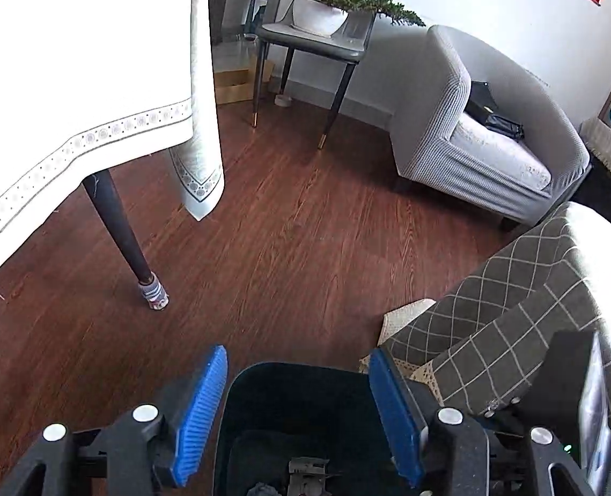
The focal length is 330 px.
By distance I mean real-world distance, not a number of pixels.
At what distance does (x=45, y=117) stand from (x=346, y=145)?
1.314m

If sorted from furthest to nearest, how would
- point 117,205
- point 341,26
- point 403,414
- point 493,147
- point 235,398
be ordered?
point 341,26
point 493,147
point 117,205
point 235,398
point 403,414

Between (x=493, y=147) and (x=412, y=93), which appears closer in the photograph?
(x=493, y=147)

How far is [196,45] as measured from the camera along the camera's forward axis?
0.301m

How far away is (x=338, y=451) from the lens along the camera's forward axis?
0.498 metres

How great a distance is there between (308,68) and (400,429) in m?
1.732

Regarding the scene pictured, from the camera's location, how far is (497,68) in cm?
116.1

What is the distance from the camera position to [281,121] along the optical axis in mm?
1409

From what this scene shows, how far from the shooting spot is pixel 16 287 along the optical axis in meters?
0.576

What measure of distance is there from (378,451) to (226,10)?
2918 mm

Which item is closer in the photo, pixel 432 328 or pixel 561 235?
pixel 561 235

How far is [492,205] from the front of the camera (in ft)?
3.628

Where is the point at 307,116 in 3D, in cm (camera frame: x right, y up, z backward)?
(1.0, 64.0, -151.8)

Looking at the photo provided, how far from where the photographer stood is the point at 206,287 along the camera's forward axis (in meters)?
0.734

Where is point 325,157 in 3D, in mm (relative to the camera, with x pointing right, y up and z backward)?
(79, 359, -1271)

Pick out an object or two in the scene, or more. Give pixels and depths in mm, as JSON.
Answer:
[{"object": "dark leg", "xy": [124, 234], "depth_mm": 482}, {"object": "grey checked cover", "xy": [515, 319], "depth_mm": 265}, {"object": "flattened grey packet", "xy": [309, 491], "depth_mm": 445}, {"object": "plant", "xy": [328, 19], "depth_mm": 1060}, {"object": "dark teal trash bin", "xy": [242, 448], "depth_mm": 505}, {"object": "grey armchair", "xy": [488, 142], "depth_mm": 950}]

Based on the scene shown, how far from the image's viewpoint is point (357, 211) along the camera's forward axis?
1072 millimetres

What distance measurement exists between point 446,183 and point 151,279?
978 mm
